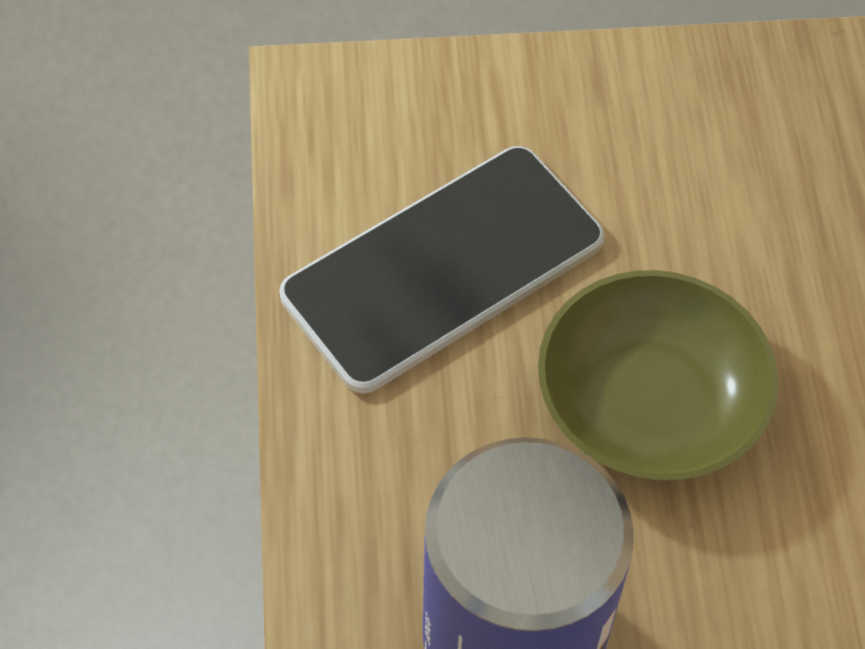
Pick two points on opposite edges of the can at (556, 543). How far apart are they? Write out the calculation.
Actual size ~ 7.3 cm
Edges: (424, 543), (632, 543)
Size in the image = 632 - 424 = 208 px
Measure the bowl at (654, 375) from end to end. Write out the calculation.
Actual size ~ 10.2 cm
Edges: (539, 375), (778, 375)
Size in the image = 778 - 539 = 239 px
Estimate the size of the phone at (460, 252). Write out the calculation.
Actual size ~ 14.3 cm
Edges: (313, 344), (566, 187)
Size in the image = sqrt((566 - 313)**2 + (344 - 187)**2) = 298 px
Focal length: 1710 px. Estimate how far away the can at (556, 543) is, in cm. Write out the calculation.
Distance = focal length * actual size / size in the image = 1710 * 7.3 / 208 = 60.0 cm
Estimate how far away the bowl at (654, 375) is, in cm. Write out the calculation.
Distance = focal length * actual size / size in the image = 1710 * 10.2 / 239 = 73.0 cm
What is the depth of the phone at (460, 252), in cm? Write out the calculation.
Distance = focal length * actual size / size in the image = 1710 * 14.3 / 298 = 82.1 cm
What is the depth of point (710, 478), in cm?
73.5
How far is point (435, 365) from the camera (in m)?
0.762
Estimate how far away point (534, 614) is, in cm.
58.6
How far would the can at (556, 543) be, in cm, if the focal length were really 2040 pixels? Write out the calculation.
Distance = focal length * actual size / size in the image = 2040 * 7.3 / 208 = 71.6 cm
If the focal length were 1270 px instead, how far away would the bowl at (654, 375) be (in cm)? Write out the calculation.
Distance = focal length * actual size / size in the image = 1270 * 10.2 / 239 = 54.2 cm
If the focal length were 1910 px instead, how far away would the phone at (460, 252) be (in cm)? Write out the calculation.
Distance = focal length * actual size / size in the image = 1910 * 14.3 / 298 = 91.7 cm
